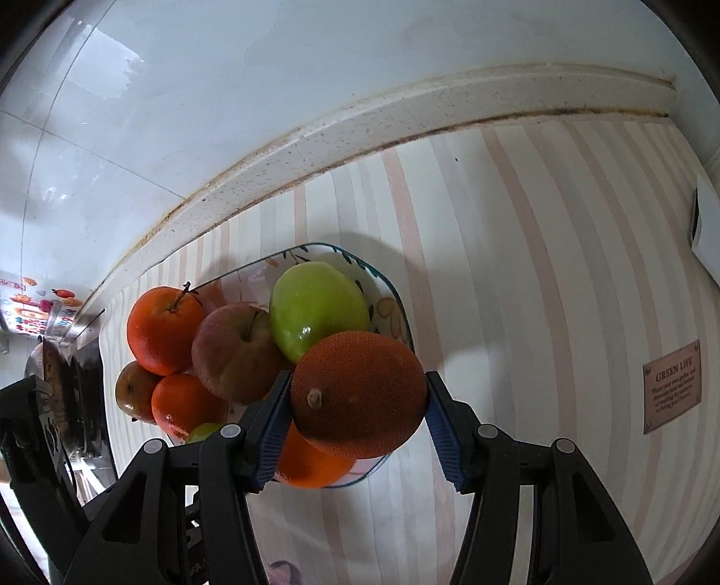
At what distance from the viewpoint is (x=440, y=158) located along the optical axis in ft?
0.591

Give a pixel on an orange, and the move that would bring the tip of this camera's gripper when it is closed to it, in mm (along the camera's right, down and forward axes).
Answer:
(358, 396), offset (-1, -6, -39)

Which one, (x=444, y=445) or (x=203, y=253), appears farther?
(x=203, y=253)

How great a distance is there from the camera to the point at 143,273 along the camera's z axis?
332 millimetres

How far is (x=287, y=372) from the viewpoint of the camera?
108 mm

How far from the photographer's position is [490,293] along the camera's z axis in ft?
0.503

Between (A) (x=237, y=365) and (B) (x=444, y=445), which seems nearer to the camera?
(B) (x=444, y=445)

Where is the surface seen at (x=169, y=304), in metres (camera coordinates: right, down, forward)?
(-0.143, -0.001, 0.177)

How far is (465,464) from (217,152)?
0.260 meters

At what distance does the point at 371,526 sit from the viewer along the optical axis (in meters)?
0.152

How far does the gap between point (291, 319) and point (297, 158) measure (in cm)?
14.6

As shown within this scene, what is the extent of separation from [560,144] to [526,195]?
0.212 ft

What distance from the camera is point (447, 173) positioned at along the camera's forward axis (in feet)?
0.577

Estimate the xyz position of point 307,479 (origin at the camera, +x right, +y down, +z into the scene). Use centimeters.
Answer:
(-2.7, 9.2, 12.6)

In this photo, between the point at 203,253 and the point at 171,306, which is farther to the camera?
the point at 203,253

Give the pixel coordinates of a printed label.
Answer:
[672, 387]

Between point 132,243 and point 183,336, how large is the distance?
21.8 cm

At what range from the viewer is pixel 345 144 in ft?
0.642

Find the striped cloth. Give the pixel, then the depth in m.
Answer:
(540, 270), 0.142 m

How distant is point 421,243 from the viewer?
0.176 m
